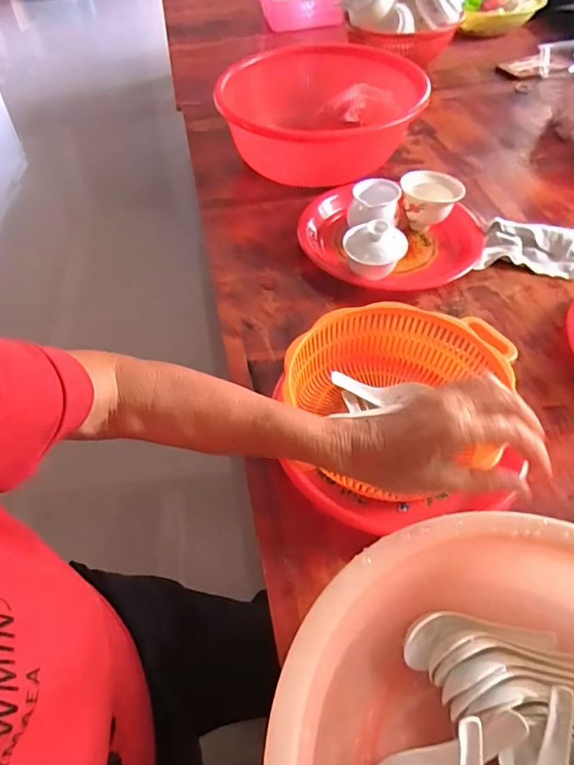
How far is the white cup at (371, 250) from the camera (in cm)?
65.6
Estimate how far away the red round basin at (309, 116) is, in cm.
86.8
